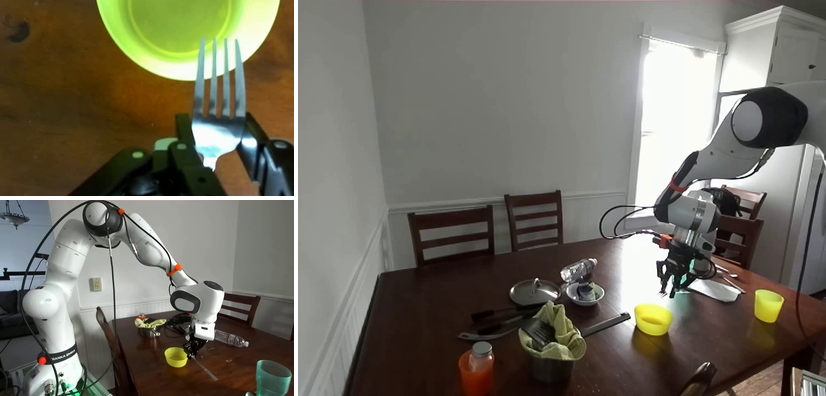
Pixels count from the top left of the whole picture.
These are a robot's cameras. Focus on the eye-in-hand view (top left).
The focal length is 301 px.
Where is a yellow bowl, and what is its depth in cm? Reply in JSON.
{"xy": [116, 11], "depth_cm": 21.2}
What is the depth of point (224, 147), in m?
0.158
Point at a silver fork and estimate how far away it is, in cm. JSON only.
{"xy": [218, 134], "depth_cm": 15.6}
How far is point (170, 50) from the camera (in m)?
0.239
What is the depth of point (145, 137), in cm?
24.4
